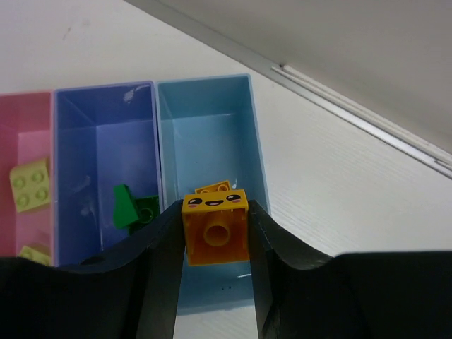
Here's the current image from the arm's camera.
In relation to the purple-blue bin at (x=106, y=144), is the light blue bin at (x=209, y=145) right or left in the image?
[A] right
[B] left
=> [A]
Say the pink bin at (x=25, y=135) slides left. Does it end up farther from the gripper?
[A] Yes
[B] No
=> [A]
